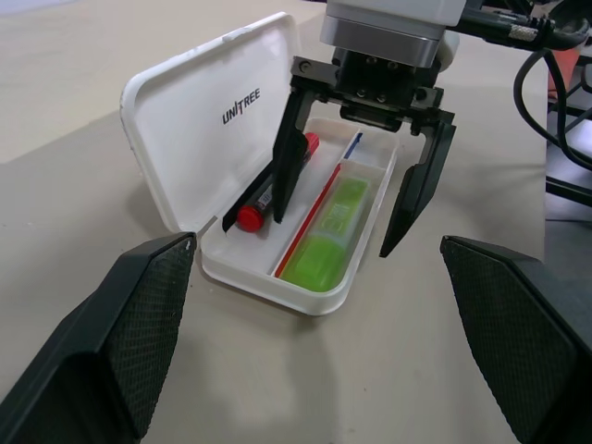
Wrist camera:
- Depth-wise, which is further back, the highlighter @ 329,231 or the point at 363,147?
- The point at 363,147, I'd say.
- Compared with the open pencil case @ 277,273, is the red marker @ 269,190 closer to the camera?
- Nope
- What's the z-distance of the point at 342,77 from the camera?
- 18.7 centimeters, roughly.
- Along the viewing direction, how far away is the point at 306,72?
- About 19.9 centimeters.
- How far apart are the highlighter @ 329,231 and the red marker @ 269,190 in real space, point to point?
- It's about 5.0 centimeters.
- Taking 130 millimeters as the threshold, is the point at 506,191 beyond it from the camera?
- Yep
